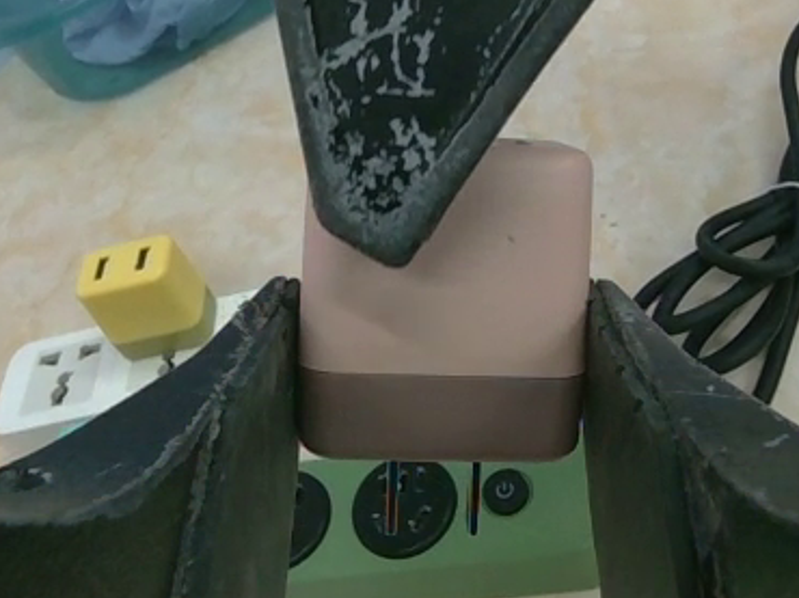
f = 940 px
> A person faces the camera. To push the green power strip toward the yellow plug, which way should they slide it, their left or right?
right
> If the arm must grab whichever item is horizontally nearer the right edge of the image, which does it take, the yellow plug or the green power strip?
the green power strip
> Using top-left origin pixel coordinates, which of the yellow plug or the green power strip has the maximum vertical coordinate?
the green power strip
